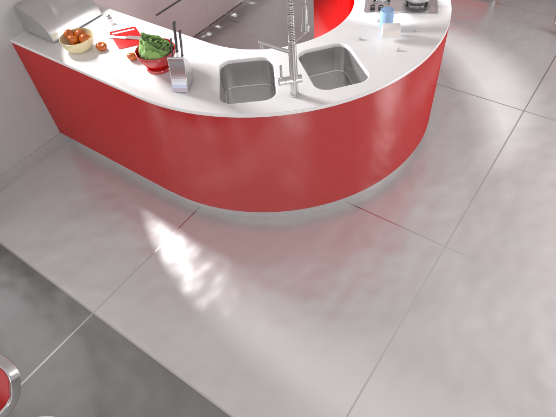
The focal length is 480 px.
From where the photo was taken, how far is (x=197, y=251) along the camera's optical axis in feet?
9.92

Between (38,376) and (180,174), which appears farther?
(180,174)

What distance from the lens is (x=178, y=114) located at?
2.59 meters

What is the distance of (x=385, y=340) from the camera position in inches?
101

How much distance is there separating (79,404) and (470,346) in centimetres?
204

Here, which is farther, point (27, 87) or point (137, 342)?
point (27, 87)

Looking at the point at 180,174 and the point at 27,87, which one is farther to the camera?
the point at 27,87

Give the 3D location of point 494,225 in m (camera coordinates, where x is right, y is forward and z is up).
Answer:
(1.35, 3.00, -0.11)

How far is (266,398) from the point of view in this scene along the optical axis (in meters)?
2.41

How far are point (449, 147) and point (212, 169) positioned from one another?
1.75 metres

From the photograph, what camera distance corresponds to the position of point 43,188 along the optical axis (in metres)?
3.49

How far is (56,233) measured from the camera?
10.5ft

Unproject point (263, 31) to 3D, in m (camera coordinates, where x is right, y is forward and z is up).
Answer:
(-0.14, 4.67, 1.72)

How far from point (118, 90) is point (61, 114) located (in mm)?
995

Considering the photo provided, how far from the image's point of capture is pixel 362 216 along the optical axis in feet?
10.2

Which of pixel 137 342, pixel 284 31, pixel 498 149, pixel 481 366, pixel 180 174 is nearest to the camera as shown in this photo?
pixel 481 366

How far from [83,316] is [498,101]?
3.34m

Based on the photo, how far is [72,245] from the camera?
3123mm

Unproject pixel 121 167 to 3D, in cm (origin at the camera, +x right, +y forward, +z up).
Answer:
(-116, 357, 30)

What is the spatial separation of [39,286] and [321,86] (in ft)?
6.89

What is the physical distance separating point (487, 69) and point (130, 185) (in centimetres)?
304

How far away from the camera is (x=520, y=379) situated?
2.38 metres

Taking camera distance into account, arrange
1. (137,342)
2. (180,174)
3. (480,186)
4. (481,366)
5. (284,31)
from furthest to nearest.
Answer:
(284,31), (480,186), (180,174), (137,342), (481,366)
